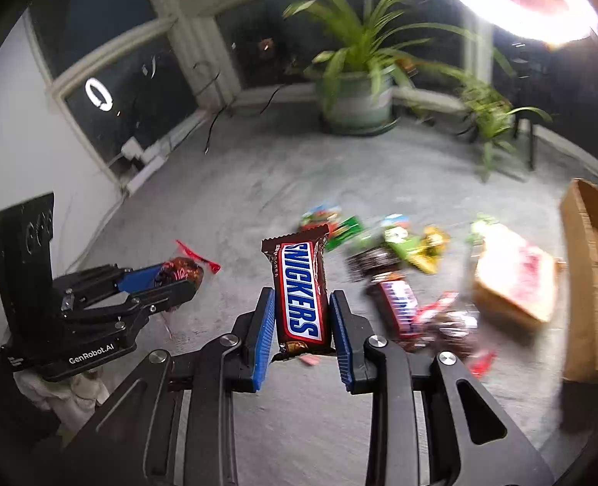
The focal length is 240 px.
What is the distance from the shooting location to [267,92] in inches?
23.14

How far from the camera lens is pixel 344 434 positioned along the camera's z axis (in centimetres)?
14.7

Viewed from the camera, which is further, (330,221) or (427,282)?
(330,221)

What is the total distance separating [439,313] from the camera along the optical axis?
0.174 m

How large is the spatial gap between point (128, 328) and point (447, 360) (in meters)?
0.158

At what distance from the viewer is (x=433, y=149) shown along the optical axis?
0.306 metres

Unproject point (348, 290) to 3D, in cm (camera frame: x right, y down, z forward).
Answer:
(4.8, 4.7, 22.3)

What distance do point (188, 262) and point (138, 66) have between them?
65.8 centimetres

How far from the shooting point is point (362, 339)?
0.082m

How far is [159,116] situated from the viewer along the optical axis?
52.8cm

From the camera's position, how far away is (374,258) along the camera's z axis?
22.6 cm

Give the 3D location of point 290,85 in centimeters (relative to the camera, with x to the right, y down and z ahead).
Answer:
(-2.5, -43.6, 55.2)

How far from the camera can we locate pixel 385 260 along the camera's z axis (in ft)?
0.724

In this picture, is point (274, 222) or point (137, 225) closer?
point (274, 222)

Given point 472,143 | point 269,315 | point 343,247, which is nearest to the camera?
point 269,315

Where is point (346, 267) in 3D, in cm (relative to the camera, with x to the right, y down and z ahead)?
(4.9, 2.5, 23.8)

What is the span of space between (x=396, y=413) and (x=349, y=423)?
0.489ft

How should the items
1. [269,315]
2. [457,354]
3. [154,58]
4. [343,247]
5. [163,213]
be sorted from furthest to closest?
[154,58], [163,213], [343,247], [457,354], [269,315]

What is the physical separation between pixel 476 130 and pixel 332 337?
1.299 ft

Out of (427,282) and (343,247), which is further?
(343,247)

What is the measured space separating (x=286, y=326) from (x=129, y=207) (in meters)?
0.530

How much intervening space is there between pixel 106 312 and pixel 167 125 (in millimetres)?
662

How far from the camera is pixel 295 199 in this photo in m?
0.313
